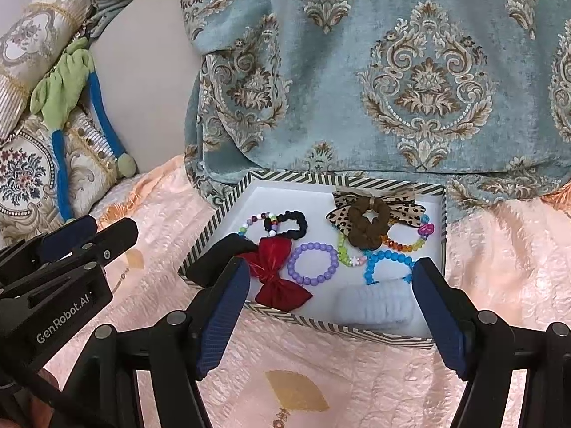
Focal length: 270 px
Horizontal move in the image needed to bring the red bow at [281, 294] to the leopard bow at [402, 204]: right.
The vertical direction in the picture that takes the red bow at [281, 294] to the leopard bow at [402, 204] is up.
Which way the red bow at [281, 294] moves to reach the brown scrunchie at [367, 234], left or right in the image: right.
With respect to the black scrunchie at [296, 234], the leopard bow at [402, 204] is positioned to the right in the frame.
